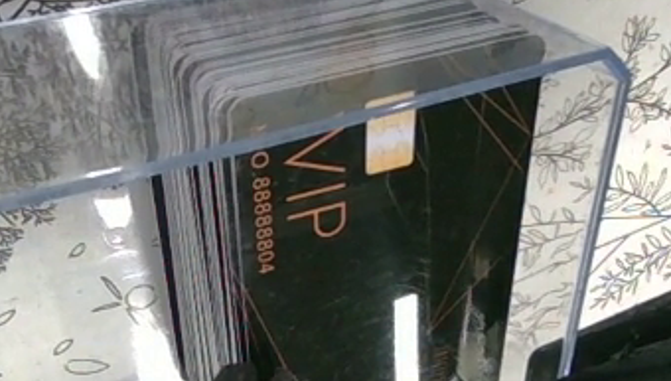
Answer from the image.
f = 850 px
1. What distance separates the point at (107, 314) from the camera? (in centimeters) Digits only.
18.1
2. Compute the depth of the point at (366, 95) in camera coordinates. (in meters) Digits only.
0.121
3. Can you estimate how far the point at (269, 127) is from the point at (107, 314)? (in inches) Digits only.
3.4
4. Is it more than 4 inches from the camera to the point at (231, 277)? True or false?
True.
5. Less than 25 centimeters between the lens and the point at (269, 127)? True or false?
True.
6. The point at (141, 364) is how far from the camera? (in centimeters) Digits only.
19.2
